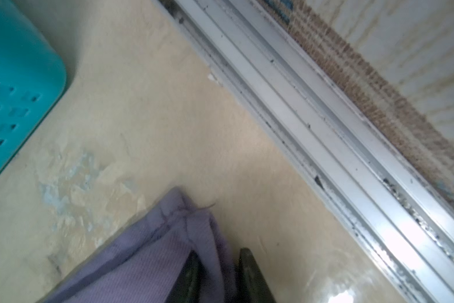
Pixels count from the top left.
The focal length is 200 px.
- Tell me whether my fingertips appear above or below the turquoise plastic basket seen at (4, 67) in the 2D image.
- Below.
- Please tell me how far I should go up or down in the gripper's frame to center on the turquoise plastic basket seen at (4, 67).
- Up: 81 mm.
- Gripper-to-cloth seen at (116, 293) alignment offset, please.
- Left: 52 mm, then down: 15 mm.
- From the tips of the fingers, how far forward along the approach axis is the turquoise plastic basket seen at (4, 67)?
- 27 mm.
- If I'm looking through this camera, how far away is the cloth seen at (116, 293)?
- 98 mm.
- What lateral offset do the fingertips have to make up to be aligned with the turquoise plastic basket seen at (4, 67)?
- Left: 94 mm.
